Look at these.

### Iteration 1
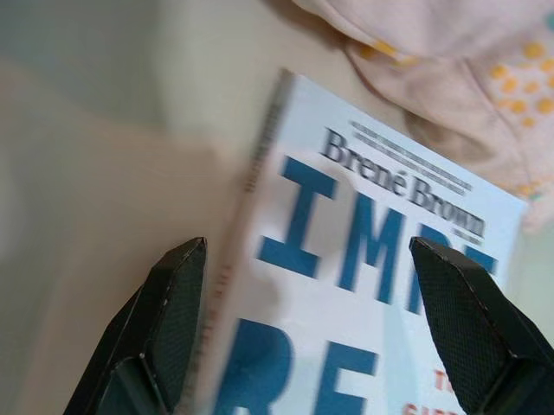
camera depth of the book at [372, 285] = 14 cm

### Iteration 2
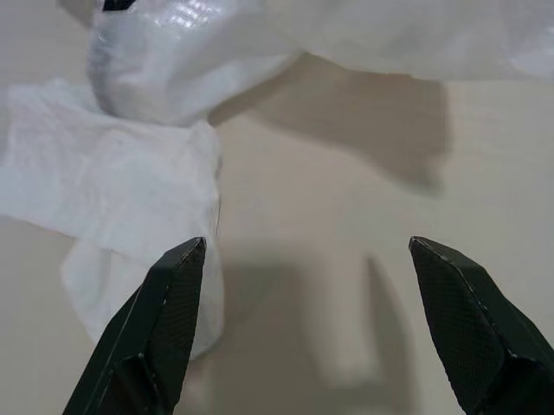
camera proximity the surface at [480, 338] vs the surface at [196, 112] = the surface at [480, 338]
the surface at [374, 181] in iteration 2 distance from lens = 18 cm
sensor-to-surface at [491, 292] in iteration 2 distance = 8 cm
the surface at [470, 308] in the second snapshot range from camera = 7 cm
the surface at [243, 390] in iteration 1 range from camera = 12 cm
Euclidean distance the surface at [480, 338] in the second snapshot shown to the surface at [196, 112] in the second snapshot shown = 16 cm
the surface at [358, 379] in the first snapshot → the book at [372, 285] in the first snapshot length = 4 cm
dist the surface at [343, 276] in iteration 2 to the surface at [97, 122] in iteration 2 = 15 cm
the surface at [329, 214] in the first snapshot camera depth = 14 cm
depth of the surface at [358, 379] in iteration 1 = 14 cm
